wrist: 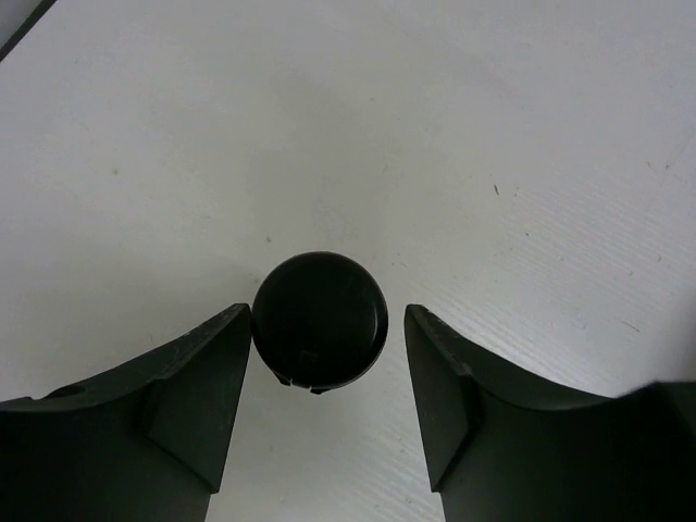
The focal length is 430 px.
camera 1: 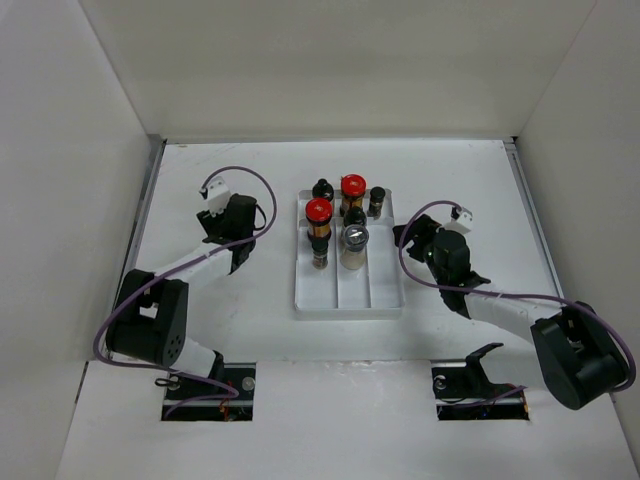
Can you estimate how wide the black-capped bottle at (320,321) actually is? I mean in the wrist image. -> About 1.6 in across.
